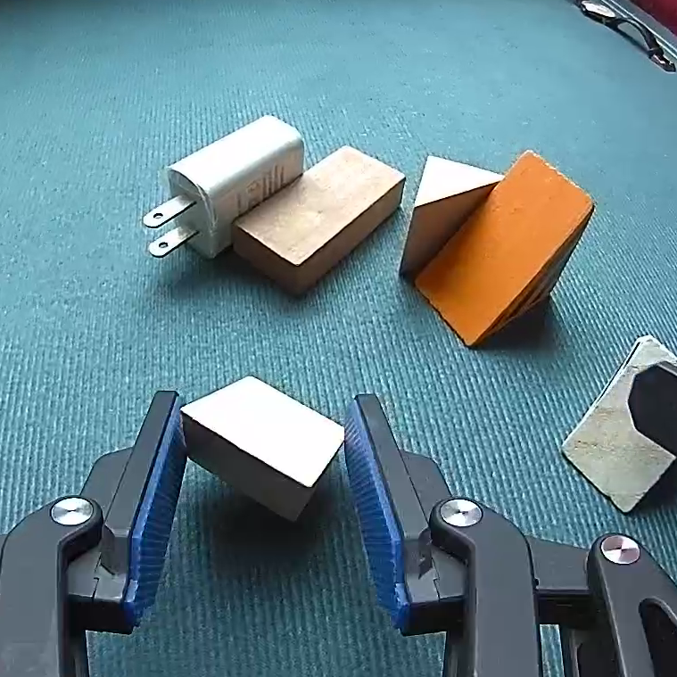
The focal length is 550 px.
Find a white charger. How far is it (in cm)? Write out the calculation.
Location: (231, 187)
Opposite edges: (151, 253), (283, 121)
Apparent span = √((283 - 151)² + (253 - 121)²) = 187 px
Real span ≈ 6.1 cm
Depth = focal length × real span / apparent span = 550 × 6.1 / 187 = 17.9 cm
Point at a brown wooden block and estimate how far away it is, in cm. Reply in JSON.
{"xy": [320, 218], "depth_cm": 17.3}
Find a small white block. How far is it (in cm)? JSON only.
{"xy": [262, 455], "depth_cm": 10.2}
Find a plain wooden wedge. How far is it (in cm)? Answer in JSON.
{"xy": [445, 205], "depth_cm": 15.8}
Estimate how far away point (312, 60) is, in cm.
27.4
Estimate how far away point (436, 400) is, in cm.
14.5
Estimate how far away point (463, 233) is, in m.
0.165
